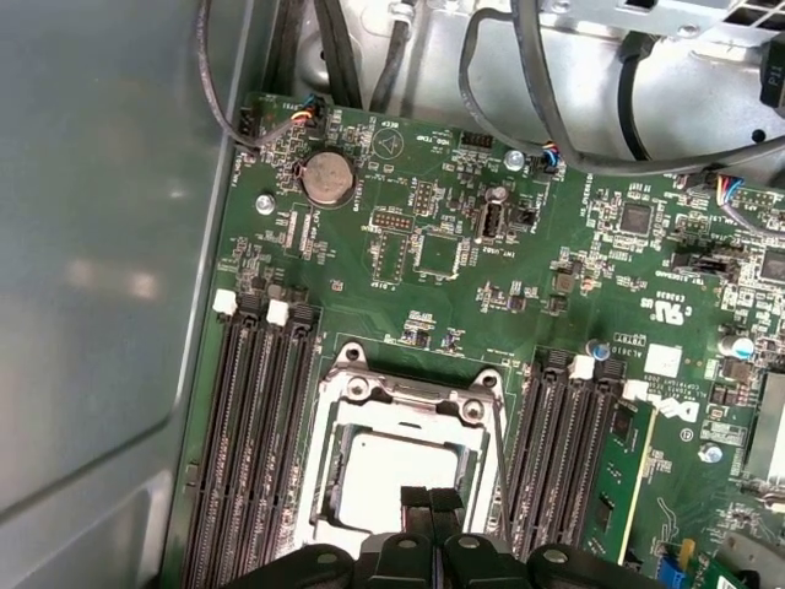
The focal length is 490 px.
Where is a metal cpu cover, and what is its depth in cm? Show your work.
Pixel: (388, 432)
Opposite edges: (312, 442), (495, 473)
Apparent size = √((495 - 312)² + (473 - 442)²) = 186 px
Actual size ≈ 7.5 cm
Distance = focal length · actual size / apparent size = 490 · 7.5 / 186 = 19.8 cm
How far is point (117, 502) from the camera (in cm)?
16.1
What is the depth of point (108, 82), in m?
0.12
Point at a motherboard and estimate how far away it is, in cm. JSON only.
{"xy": [541, 338], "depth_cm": 19.3}
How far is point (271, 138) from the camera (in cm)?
18.0
